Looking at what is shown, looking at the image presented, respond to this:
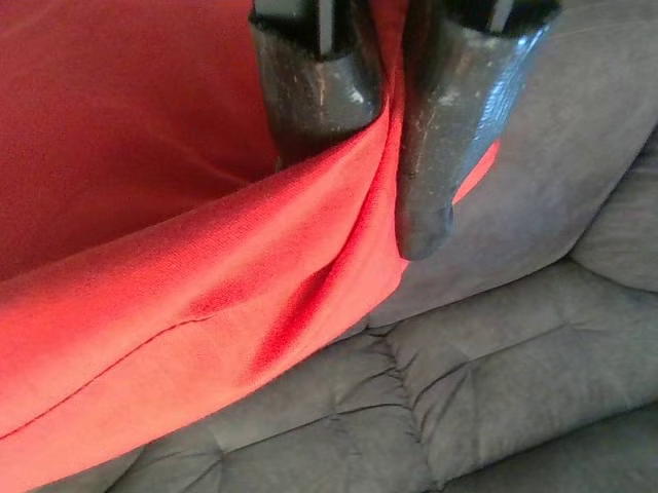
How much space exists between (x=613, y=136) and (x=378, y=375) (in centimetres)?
59.2

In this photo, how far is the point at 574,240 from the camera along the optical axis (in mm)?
851

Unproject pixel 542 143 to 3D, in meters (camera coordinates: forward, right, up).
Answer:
(0.554, 0.289, 0.150)

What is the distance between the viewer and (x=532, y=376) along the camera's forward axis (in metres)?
0.820

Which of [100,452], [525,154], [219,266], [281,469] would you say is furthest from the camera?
[281,469]

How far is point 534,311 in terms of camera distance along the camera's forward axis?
85.3cm

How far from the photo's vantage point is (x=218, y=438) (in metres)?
0.797

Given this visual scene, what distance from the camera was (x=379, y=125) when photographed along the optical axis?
0.059 m

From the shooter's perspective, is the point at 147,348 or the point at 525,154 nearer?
the point at 147,348

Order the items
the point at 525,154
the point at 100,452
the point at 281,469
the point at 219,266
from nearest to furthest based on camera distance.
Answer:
the point at 219,266 → the point at 100,452 → the point at 525,154 → the point at 281,469

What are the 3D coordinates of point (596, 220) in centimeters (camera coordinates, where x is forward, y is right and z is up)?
(79.8, 52.5, 6.3)

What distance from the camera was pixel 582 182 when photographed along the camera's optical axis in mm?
645

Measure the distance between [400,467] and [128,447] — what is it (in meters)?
0.829

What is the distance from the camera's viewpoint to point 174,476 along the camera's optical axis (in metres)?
0.774

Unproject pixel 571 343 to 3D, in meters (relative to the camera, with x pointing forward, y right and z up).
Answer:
(0.835, 0.495, -0.190)

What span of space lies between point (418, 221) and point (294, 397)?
80.3 centimetres

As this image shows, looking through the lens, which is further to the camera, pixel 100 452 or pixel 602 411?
pixel 602 411

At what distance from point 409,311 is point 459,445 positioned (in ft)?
0.923

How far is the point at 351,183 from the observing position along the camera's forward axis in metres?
0.061

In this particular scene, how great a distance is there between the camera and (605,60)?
516mm

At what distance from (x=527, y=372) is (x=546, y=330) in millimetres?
98

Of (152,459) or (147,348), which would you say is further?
(152,459)

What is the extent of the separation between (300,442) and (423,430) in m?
0.248
